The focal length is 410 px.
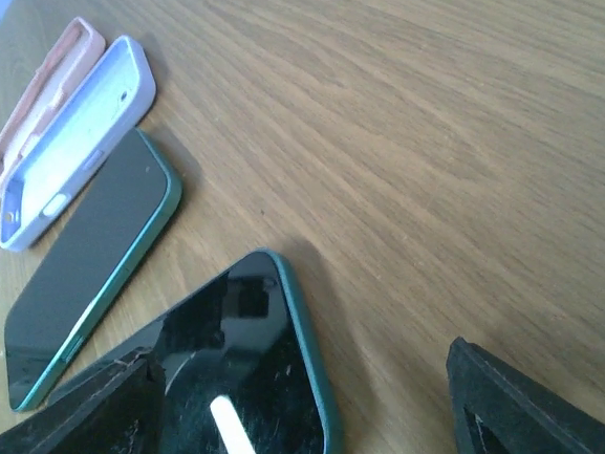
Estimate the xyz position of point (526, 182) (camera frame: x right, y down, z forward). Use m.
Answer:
(0.057, -0.011, 0.103)

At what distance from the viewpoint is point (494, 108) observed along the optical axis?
0.114m

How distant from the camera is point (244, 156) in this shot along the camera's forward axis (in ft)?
0.562

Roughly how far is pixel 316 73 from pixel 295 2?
0.048 meters

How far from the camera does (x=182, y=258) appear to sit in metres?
0.174

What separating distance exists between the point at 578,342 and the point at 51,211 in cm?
27.3

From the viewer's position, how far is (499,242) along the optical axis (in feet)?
0.337

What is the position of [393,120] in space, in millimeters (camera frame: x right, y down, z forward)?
(30, -35, 133)

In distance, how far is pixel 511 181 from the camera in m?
0.105

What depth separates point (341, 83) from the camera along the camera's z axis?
15.2 centimetres

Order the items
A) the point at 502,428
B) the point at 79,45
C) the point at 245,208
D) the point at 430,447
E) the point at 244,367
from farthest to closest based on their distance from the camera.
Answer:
the point at 79,45, the point at 245,208, the point at 244,367, the point at 430,447, the point at 502,428

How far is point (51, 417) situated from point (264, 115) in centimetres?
13.5

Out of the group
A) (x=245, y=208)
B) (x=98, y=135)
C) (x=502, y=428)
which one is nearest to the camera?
(x=502, y=428)

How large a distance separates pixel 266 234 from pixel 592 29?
11.3cm

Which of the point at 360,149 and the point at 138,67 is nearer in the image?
the point at 360,149

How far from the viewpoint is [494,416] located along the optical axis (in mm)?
78

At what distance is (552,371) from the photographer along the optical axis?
0.088m

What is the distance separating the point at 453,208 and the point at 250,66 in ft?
0.403

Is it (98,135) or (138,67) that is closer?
(138,67)

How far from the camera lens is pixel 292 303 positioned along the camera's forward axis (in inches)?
4.80

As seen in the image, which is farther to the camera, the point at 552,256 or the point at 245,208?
the point at 245,208

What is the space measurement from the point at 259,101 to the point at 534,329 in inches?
5.33

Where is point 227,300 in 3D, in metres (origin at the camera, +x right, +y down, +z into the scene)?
(-0.026, 0.025, 0.140)
